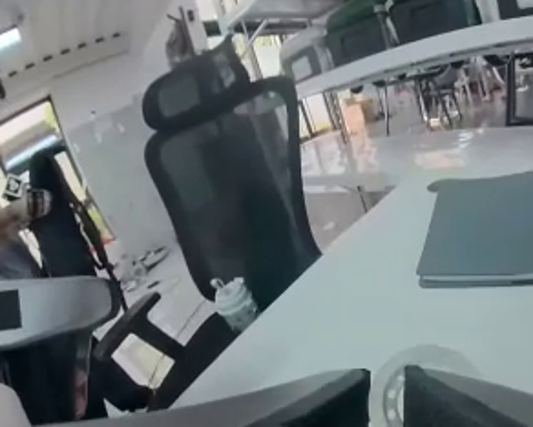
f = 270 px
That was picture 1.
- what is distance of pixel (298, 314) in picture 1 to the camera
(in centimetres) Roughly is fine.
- 27cm
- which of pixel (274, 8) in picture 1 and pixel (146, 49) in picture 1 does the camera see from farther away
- pixel (146, 49) in picture 1
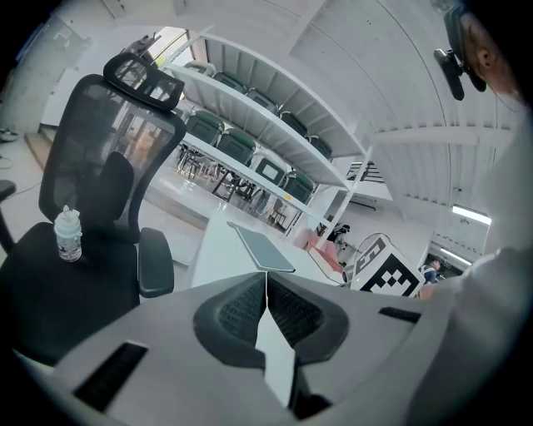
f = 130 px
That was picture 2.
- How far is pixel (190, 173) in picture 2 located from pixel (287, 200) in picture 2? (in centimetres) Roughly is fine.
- 391cm
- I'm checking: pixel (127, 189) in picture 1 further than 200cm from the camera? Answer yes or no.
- yes
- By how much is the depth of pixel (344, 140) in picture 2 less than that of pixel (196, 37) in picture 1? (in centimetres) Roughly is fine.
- 342cm
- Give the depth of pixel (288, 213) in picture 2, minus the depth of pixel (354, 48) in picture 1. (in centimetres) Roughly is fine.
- 353cm
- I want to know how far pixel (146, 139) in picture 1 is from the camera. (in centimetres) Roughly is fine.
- 392cm
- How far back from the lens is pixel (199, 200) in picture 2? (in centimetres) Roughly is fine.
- 99cm
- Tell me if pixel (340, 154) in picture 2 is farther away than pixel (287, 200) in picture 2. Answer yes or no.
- yes
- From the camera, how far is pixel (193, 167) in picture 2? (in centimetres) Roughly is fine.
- 373cm
